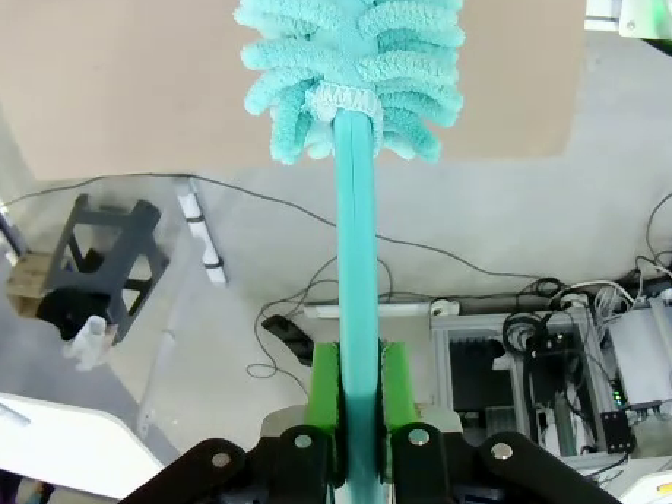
Using depth, how far is pixel 165,235 from pixel 247,287?
Answer: 0.38 m
Using depth, how far is pixel 269,230 from pixel 592,159?
Answer: 1.08 m
Using depth, how far is pixel 452,501 from pixel 365,29?
Answer: 0.11 m
